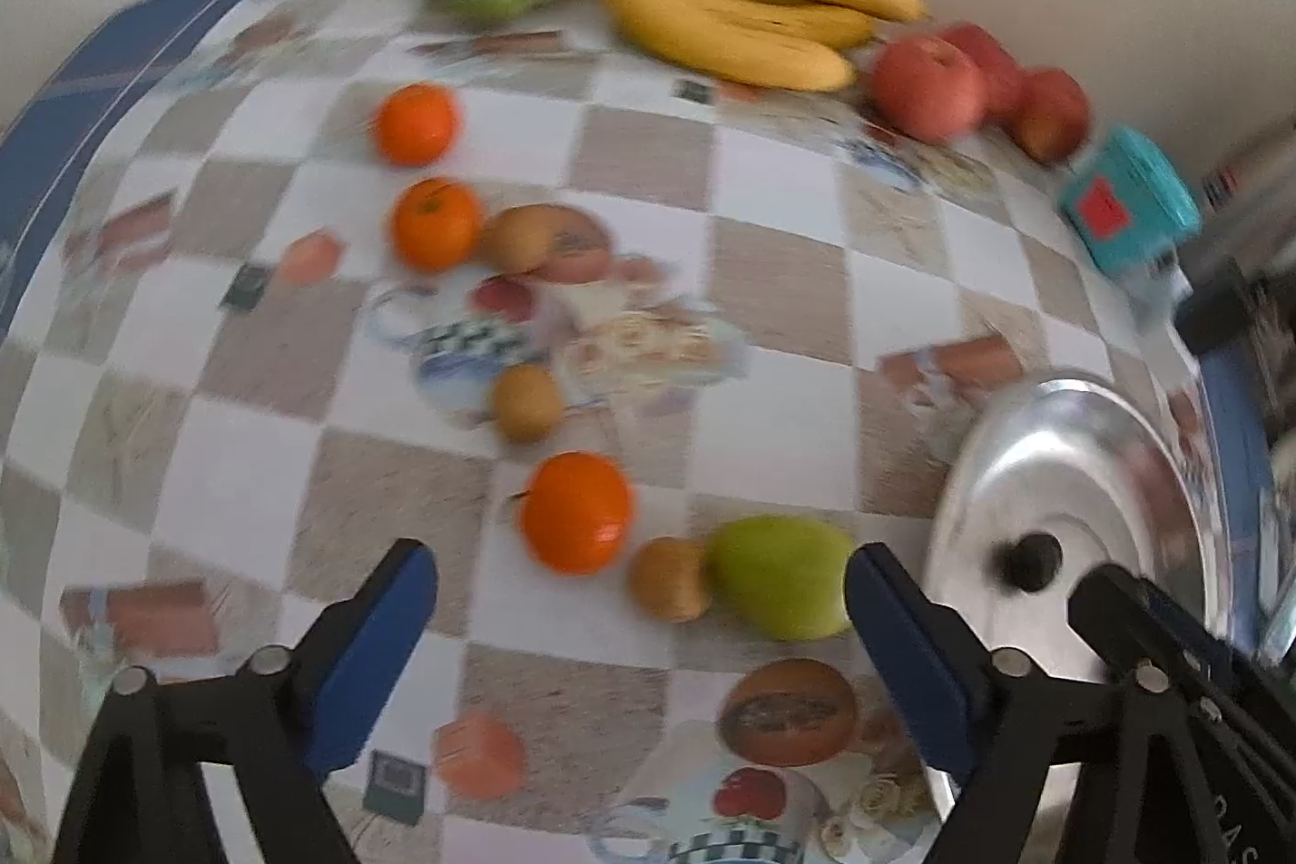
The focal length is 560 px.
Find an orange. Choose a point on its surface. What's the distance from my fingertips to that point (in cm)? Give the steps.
Where the fingertips would meet: pixel (635, 532), depth: about 13.1 cm
Orange: pixel (574, 516), depth: about 15.0 cm
Ahead = object depth - fingertip depth = 15.0 - 13.1 = 1.9 cm
Right of the fingertips: about -1.7 cm
Down from the fingertips: about 0.1 cm
Straight-line distance = sqrt(ahead^2 + right^2 + down^2) = sqrt(1.9^2 + (-1.7)^2 + 0.1^2) = 2.6 cm
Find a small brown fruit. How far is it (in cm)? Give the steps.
Pixel: (664, 574)
Opposite edges: (628, 585), (703, 575)
Span in the image = sqrt((703 - 628)^2 + (585 - 575)^2) = 76 px
Actual span: about 2.3 cm
Depth = focal length * actual span / span in the image = 560 * 2.3 / 76 = 16.9 cm
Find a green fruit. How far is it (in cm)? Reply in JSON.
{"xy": [775, 565], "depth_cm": 15.3}
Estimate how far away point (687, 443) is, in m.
0.20
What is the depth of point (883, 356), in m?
0.23
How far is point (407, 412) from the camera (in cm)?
18.5
